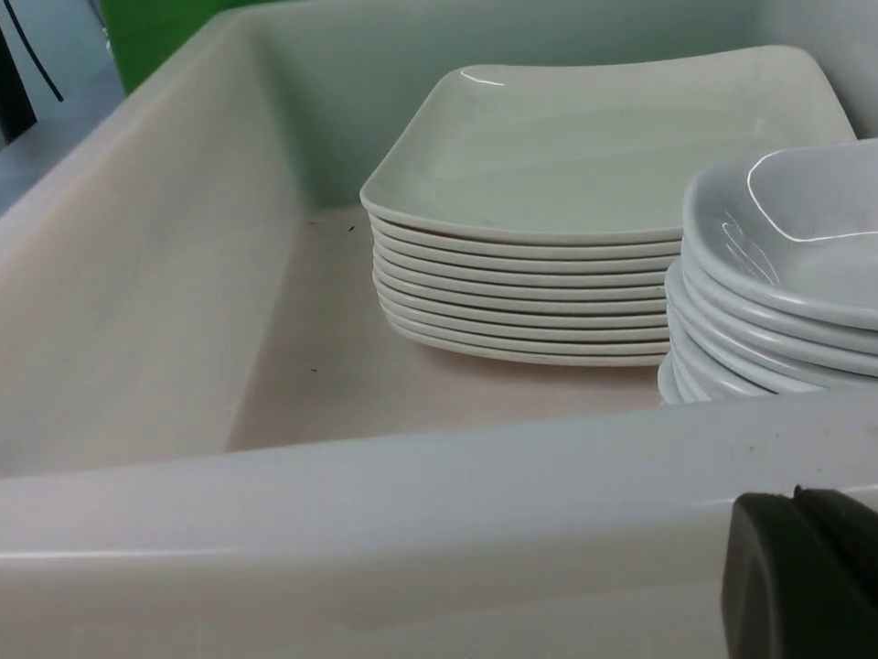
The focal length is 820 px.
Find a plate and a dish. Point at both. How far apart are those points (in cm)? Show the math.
Plate: pixel (546, 154), depth ≈ 44.7 cm
Dish: pixel (453, 323), depth ≈ 39.3 cm
Difference across the image ≈ 10.5 cm
Depth difference = 44.7 - 39.3 = 5.4 cm
Straight-line distance = √(difference across the image² + depth difference²) = √(10.5² + 5.4²) = 11.8 cm
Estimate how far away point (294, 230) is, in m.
0.564
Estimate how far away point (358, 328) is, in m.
0.467
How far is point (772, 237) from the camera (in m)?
0.269
